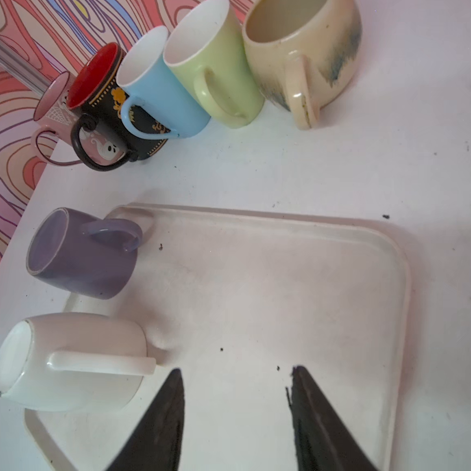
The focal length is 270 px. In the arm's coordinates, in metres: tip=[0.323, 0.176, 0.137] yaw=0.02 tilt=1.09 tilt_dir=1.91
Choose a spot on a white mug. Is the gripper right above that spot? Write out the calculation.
White mug: pixel (73, 363)
Spot straight below the gripper: (323, 388)
Gap right in the image ~ -0.171 m
Gap up in the image ~ 0.019 m
Image right, in the arm's axes = (cos(yaw), sin(yaw)) = (cos(0.02), sin(0.02)) = (1.000, 0.020)
Image up, in the arm's axes = (-sin(yaw), cos(yaw)) = (-0.020, 1.000)
Move = gap right * image right + gap up * image up = -0.171 * (1.000, 0.020) + 0.019 * (-0.020, 1.000) = (-0.171, 0.016) m
Target = tip + move = (0.323, 0.176) + (-0.171, 0.016) = (0.152, 0.192) m
Length of the move = sqrt((-0.171)**2 + 0.016**2) = 0.172 m
Lined up (within 0.02 m)? 0.172 >= 0.02, so no
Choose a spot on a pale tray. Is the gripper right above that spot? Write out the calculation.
Pale tray: pixel (252, 295)
Spot straight below the gripper: (323, 388)
Gap right in the image ~ -0.049 m
Gap up in the image ~ 0.068 m
Image right, in the arm's axes = (cos(yaw), sin(yaw)) = (cos(0.02), sin(0.02)) = (1.000, 0.020)
Image up, in the arm's axes = (-sin(yaw), cos(yaw)) = (-0.020, 1.000)
Move = gap right * image right + gap up * image up = -0.049 * (1.000, 0.020) + 0.068 * (-0.020, 1.000) = (-0.050, 0.067) m
Target = tip + move = (0.323, 0.176) + (-0.050, 0.067) = (0.273, 0.243) m
Length of the move = sqrt((-0.050)**2 + 0.067**2) = 0.084 m
Lined up (within 0.02 m)? 0.084 >= 0.02, so no
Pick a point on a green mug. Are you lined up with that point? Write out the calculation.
Green mug: pixel (206, 61)
Spot straight below the gripper: (323, 388)
Gap right in the image ~ -0.037 m
Gap up in the image ~ 0.247 m
Image right, in the arm's axes = (cos(yaw), sin(yaw)) = (cos(0.02), sin(0.02)) = (1.000, 0.020)
Image up, in the arm's axes = (-sin(yaw), cos(yaw)) = (-0.020, 1.000)
Move = gap right * image right + gap up * image up = -0.037 * (1.000, 0.020) + 0.247 * (-0.020, 1.000) = (-0.042, 0.246) m
Target = tip + move = (0.323, 0.176) + (-0.042, 0.246) = (0.281, 0.422) m
Length of the move = sqrt((-0.042)**2 + 0.246**2) = 0.250 m
Lined up (within 0.02 m)? 0.250 >= 0.02, so no
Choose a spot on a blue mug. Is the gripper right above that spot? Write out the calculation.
Blue mug: pixel (155, 90)
Spot straight below the gripper: (323, 388)
Gap right in the image ~ -0.116 m
Gap up in the image ~ 0.277 m
Image right, in the arm's axes = (cos(yaw), sin(yaw)) = (cos(0.02), sin(0.02)) = (1.000, 0.020)
Image up, in the arm's axes = (-sin(yaw), cos(yaw)) = (-0.020, 1.000)
Move = gap right * image right + gap up * image up = -0.116 * (1.000, 0.020) + 0.277 * (-0.020, 1.000) = (-0.122, 0.275) m
Target = tip + move = (0.323, 0.176) + (-0.122, 0.275) = (0.201, 0.451) m
Length of the move = sqrt((-0.122)**2 + 0.275**2) = 0.301 m
Lined up (within 0.02 m)? 0.301 >= 0.02, so no
